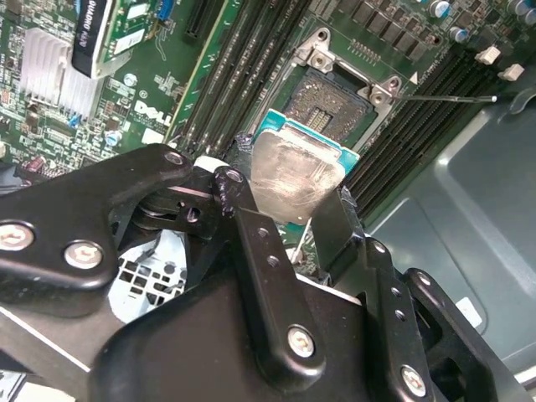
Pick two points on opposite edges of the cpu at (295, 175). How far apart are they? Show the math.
Actual span: about 3.9 cm
Opposite edges: (251, 152), (327, 193)
Span in pixels = sqrt((327 - 251)^2 + (193 - 152)^2) = 86 px
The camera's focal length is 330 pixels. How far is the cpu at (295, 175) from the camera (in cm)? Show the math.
Distance = focal length * actual span / span in pixels = 330 * 3.9 / 86 = 15.0 cm
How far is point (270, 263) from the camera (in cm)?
8.0
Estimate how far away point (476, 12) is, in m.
0.188
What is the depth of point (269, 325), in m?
0.062
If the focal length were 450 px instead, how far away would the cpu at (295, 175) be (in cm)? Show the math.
Distance = focal length * actual span / span in pixels = 450 * 3.9 / 86 = 20.4 cm
